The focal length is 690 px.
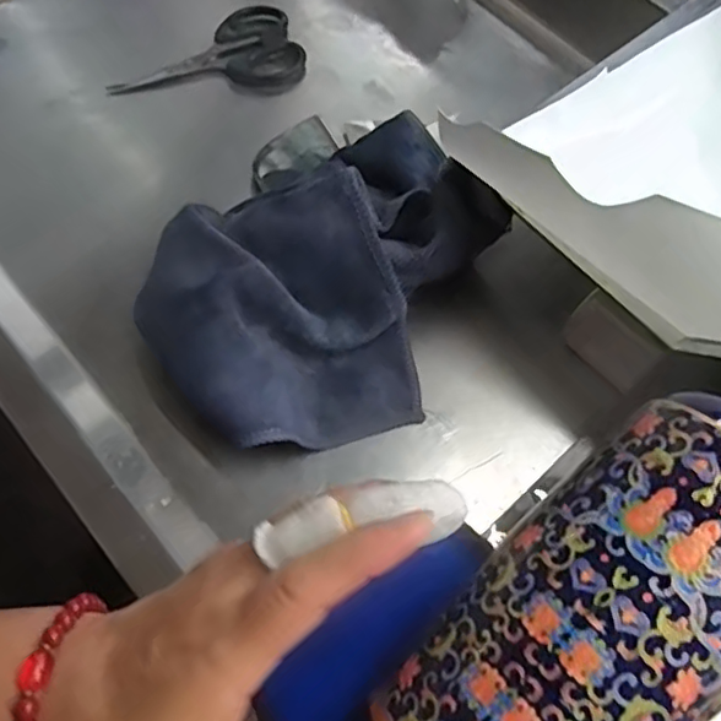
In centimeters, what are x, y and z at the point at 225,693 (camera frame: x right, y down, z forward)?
(-4.3, 10.6, 21.9)

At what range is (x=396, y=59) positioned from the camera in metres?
0.490

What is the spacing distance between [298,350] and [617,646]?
0.217 m

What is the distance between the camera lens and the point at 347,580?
212 millimetres

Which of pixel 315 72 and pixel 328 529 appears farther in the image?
pixel 315 72

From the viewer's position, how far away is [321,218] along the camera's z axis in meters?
0.352

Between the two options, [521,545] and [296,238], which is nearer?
[521,545]

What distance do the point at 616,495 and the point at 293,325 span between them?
18.6 centimetres

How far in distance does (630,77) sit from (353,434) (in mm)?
256

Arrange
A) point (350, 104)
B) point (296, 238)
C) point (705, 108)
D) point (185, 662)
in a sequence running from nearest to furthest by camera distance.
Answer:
1. point (185, 662)
2. point (296, 238)
3. point (705, 108)
4. point (350, 104)

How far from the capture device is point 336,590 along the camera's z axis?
0.213 m

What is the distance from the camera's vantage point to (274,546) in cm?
23.4

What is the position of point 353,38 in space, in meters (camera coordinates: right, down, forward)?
(-0.005, -0.231, 0.494)

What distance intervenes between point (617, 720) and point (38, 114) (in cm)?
67.4

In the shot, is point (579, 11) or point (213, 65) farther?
point (579, 11)

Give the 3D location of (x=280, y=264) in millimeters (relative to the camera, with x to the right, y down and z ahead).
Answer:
(-42, -50, 361)

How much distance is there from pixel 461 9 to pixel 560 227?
1.026 ft

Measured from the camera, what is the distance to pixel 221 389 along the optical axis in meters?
0.334

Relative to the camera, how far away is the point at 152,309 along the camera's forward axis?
0.362 m

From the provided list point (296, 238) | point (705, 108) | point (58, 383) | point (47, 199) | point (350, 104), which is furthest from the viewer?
point (58, 383)

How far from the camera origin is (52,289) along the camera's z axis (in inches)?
31.82

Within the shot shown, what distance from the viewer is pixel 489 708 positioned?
0.206 metres
